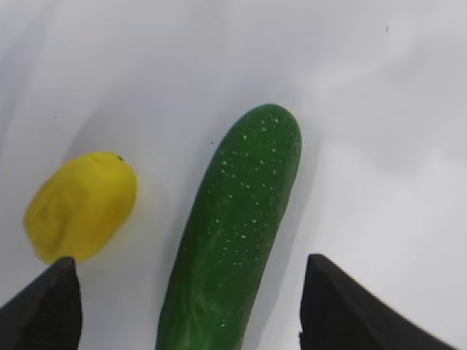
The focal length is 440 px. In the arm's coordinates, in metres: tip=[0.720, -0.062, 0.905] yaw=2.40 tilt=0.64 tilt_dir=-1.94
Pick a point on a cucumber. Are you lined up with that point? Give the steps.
Cucumber: pixel (241, 200)
Where the gripper would land if lowered vertically: (231, 278)
Error right in the picture ≈ 0.005 m
Error up in the picture ≈ 0.034 m
Picture right, in the arm's axes = (cos(yaw), sin(yaw)) = (cos(2.40), sin(2.40)) = (-0.737, 0.675)
Picture up, in the arm's axes = (-sin(yaw), cos(yaw)) = (-0.675, -0.737)
Move = error right × picture right + error up × picture up = 0.005 × (-0.737, 0.675) + 0.034 × (-0.675, -0.737) = (-0.027, -0.022) m
Target = tip + move = (0.720, -0.062) + (-0.027, -0.022) = (0.693, -0.084) m
Distance to move = √((-0.027)² + (-0.022)²) = 0.035 m
Lined up (within 0.02 m)? 0.035 ≥ 0.02, so no
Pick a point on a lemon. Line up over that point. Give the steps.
Lemon: pixel (85, 202)
Where the gripper would land if lowered vertically: (231, 278)
Error right in the picture ≈ -0.074 m
Error up in the picture ≈ 0.038 m
Picture right, in the arm's axes = (cos(yaw), sin(yaw)) = (cos(2.40), sin(2.40)) = (-0.737, 0.675)
Picture up, in the arm's axes = (-sin(yaw), cos(yaw)) = (-0.675, -0.737)
Move = error right × picture right + error up × picture up = -0.074 × (-0.737, 0.675) + 0.038 × (-0.675, -0.737) = (0.029, -0.078) m
Target = tip + move = (0.720, -0.062) + (0.029, -0.078) = (0.749, -0.140) m
Distance to move = √(0.029² + (-0.078)²) = 0.083 m
Lined up before moving (within 0.02 m)? 0.083 ≥ 0.02, so no
